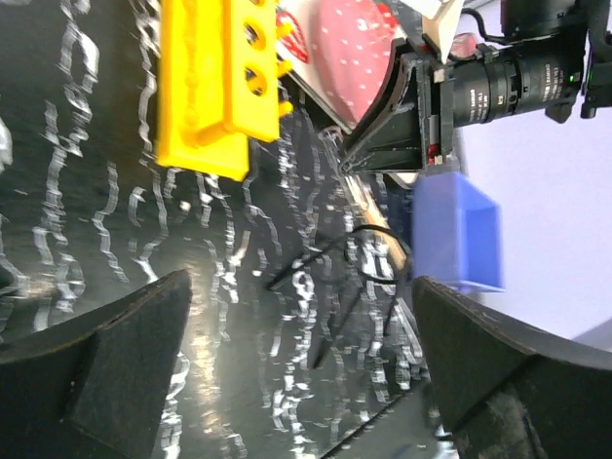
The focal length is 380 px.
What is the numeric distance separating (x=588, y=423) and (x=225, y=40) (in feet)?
0.826

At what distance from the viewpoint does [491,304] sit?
0.869m

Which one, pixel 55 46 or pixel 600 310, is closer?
pixel 55 46

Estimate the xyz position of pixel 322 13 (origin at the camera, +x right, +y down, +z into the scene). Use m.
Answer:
(0.019, -0.254, 0.445)

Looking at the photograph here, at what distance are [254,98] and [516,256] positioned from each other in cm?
78.3

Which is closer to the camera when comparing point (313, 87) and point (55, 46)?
point (55, 46)

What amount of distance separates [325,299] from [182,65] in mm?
267

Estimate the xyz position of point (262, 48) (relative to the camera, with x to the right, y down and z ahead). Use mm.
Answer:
(-30, -123, 258)

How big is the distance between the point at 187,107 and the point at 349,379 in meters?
0.334

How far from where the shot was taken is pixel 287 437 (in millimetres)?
353

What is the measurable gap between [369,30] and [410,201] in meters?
0.258

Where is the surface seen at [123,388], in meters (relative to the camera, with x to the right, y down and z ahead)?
(-0.046, 0.040, 0.094)

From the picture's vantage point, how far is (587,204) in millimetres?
747

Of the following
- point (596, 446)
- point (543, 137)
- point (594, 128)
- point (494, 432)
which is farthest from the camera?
point (543, 137)

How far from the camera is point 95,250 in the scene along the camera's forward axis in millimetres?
246

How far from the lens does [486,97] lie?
1.008ft

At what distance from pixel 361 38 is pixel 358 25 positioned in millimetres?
17

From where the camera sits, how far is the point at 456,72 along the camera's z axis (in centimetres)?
30.8

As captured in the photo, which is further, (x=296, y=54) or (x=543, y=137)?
(x=543, y=137)

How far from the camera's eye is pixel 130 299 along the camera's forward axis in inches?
4.23

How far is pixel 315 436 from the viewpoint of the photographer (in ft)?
1.250

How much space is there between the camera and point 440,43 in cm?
28.4

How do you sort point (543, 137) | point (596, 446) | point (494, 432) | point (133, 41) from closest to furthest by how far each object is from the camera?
point (596, 446) → point (494, 432) → point (133, 41) → point (543, 137)
